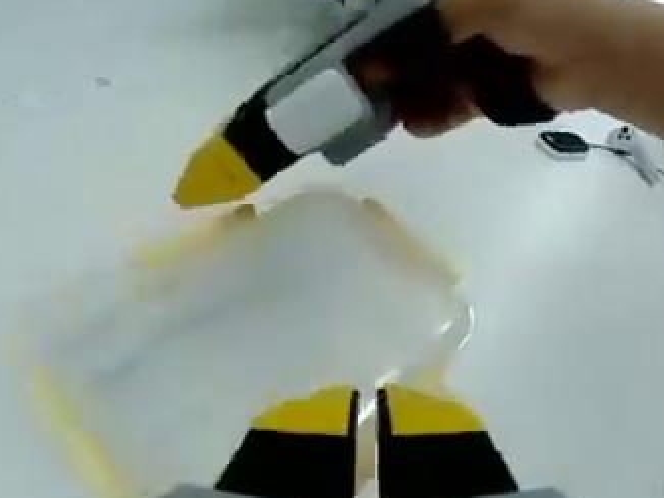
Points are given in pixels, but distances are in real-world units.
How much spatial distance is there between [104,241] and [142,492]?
15.2 cm

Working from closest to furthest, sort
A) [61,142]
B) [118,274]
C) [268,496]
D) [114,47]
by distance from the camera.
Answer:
[268,496], [118,274], [61,142], [114,47]

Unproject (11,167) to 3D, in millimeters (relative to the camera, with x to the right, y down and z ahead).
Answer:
(-243, -50, 250)

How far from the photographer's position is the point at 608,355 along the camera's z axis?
11.53 inches

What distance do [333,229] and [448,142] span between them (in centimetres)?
21.5

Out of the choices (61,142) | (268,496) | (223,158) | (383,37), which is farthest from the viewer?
(61,142)

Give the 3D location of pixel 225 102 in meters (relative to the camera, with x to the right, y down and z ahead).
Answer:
(-0.102, -0.135, 0.378)

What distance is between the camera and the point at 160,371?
0.676 feet

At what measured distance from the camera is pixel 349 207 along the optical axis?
0.330 metres

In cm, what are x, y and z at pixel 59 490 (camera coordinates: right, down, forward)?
(-12.8, 11.8, 14.6)

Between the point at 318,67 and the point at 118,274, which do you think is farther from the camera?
the point at 118,274

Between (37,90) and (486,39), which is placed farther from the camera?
(37,90)

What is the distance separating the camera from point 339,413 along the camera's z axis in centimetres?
9.8

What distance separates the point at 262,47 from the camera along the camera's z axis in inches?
18.86

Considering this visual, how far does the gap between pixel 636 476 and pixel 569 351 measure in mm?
119

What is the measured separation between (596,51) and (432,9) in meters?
0.056

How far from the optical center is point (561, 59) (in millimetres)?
116

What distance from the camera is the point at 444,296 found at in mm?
295

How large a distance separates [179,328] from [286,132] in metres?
0.142

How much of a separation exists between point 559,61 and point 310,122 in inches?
3.42

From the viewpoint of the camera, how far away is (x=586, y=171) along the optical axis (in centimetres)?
52.5

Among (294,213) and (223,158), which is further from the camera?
(294,213)

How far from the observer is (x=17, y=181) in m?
0.245
